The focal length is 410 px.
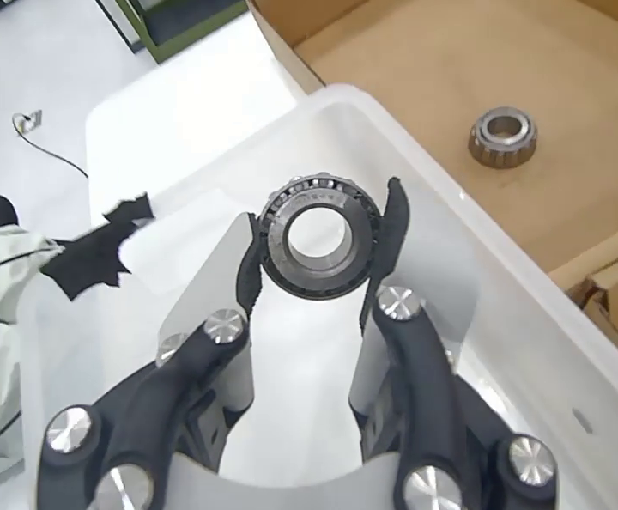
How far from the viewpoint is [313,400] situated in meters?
0.227

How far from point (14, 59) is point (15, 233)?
74.72 inches

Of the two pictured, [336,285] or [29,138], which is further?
[29,138]

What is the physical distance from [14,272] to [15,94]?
1.657m

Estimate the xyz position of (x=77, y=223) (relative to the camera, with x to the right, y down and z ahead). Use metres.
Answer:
(-0.691, -0.093, 1.191)

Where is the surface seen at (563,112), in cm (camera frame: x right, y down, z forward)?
(15.4, -8.7, 23.9)

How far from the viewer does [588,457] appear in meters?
0.165

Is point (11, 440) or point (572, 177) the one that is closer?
point (572, 177)

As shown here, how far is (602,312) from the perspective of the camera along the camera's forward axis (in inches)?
5.76

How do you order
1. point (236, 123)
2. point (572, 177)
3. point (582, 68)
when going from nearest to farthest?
1. point (572, 177)
2. point (582, 68)
3. point (236, 123)

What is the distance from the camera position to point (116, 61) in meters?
1.556

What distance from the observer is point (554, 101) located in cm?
24.4

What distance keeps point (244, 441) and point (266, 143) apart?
159 mm

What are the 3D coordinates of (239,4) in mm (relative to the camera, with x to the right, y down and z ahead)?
(-230, -817, 1248)

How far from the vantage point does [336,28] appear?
13.48 inches

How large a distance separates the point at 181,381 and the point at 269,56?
0.360 m

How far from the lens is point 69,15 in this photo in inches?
75.34

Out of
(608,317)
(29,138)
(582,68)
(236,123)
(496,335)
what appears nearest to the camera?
(608,317)

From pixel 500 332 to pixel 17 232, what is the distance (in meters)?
0.682

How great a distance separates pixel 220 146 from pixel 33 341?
8.29 inches

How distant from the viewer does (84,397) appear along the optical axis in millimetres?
195

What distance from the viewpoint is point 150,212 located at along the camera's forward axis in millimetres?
194

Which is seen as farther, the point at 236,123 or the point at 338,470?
the point at 236,123
